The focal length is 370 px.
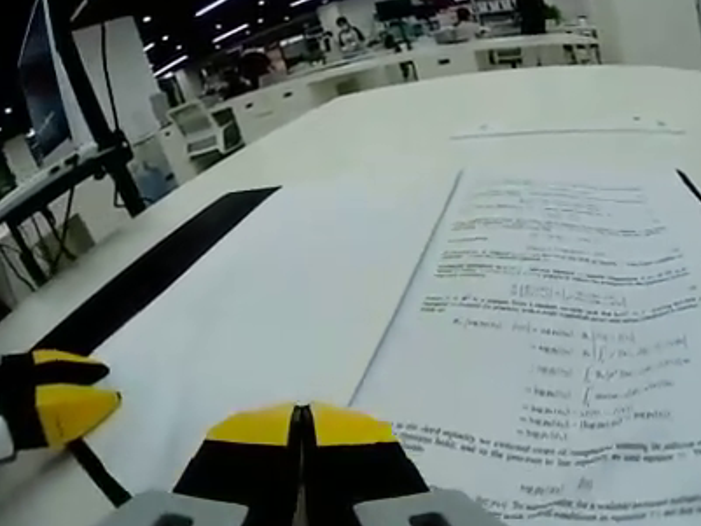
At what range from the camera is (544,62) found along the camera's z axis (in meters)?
3.715

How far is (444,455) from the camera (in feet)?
0.328

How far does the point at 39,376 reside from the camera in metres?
0.148

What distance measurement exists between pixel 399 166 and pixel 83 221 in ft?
6.253

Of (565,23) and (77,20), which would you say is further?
(565,23)

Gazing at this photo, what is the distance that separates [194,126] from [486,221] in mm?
3298

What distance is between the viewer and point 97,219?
1.677 metres

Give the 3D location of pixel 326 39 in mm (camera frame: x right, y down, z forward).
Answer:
(-279, -3557, 5116)

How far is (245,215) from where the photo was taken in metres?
0.352

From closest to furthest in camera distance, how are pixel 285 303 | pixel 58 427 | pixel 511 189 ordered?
pixel 58 427 → pixel 285 303 → pixel 511 189

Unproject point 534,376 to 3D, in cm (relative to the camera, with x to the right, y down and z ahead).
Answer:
(6.5, 3.9, 11.4)

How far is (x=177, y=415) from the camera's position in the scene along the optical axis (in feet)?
0.455

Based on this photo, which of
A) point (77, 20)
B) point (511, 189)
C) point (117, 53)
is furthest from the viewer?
point (117, 53)

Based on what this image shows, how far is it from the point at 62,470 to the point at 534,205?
304mm

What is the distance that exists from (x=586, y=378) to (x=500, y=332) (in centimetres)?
4.1

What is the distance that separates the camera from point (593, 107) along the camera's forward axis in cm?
38.6

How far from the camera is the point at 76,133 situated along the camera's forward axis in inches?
13.33

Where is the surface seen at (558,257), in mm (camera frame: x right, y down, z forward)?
(103, -2, 161)

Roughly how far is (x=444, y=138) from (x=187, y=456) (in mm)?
396

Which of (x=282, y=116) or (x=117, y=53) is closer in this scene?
(x=282, y=116)

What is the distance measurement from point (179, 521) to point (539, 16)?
4.530m

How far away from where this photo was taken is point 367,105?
2.422 ft

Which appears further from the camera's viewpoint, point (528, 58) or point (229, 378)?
point (528, 58)
